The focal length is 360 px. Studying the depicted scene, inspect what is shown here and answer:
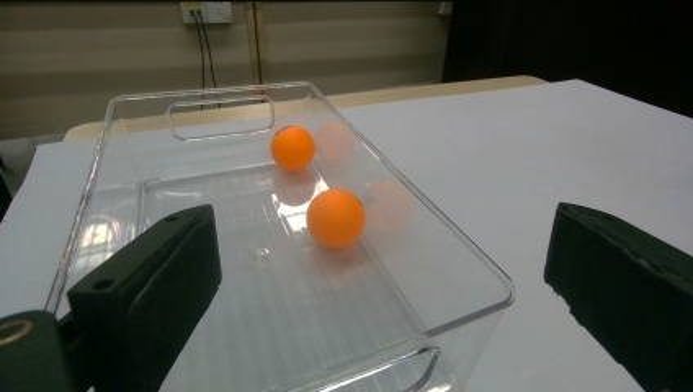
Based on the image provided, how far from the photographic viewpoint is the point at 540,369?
19.1 centimetres

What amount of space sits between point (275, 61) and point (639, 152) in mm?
1378

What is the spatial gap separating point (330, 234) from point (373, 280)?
4.2cm

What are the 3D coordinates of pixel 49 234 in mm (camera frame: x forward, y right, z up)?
(258, -217, -28)

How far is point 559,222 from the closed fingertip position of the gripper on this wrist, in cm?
5.1

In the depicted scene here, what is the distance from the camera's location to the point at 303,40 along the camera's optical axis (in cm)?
151.2

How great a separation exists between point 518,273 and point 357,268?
11.4 centimetres

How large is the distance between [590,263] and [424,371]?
8.7 cm

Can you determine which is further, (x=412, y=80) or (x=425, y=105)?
(x=412, y=80)

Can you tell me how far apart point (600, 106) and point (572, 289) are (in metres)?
0.57

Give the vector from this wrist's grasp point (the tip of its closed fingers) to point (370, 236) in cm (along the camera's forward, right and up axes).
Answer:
(14.1, 0.7, -2.1)

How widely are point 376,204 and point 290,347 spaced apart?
3.89 inches

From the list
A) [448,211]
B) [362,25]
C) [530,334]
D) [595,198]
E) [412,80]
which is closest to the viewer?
[530,334]

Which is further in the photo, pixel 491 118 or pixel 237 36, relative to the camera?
pixel 237 36

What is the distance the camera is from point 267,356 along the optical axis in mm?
189

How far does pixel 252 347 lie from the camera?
193 millimetres

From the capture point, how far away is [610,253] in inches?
2.67

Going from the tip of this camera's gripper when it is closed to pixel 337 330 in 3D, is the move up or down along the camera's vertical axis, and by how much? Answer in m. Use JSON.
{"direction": "down", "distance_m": 0.070}

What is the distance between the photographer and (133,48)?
1261 millimetres

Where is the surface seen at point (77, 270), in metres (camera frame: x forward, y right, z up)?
(0.137, -0.105, -0.029)

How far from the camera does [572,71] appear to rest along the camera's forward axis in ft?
3.72

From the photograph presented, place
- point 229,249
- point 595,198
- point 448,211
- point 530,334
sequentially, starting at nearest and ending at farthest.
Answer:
point 530,334 < point 229,249 < point 448,211 < point 595,198

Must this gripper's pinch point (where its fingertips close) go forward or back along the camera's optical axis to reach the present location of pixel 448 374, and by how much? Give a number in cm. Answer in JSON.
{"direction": "forward", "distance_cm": 3.6}

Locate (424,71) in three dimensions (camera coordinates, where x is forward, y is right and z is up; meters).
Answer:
(1.869, 0.408, 0.662)

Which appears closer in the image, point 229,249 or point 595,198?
point 229,249

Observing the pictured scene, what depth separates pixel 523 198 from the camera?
0.32m

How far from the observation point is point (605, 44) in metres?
1.04
